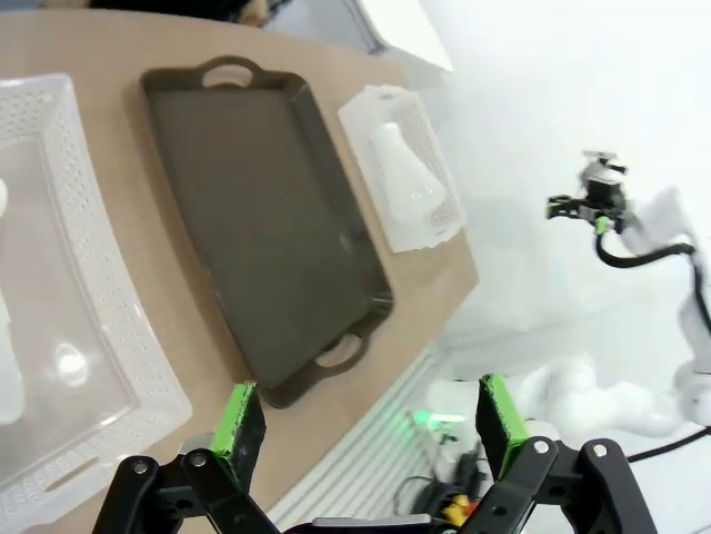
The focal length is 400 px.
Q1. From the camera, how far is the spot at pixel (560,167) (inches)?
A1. Roughly 46.9 inches from the viewpoint.

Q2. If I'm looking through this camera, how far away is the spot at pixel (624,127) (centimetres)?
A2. The camera is 101.6 centimetres from the spot at pixel (624,127).

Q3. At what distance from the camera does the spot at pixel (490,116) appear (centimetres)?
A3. I'd say 123.8 centimetres.

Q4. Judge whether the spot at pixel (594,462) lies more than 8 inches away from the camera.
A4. no

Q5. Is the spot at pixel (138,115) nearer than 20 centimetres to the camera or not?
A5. no

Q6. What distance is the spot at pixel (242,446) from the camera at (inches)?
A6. 4.2 inches, roughly.

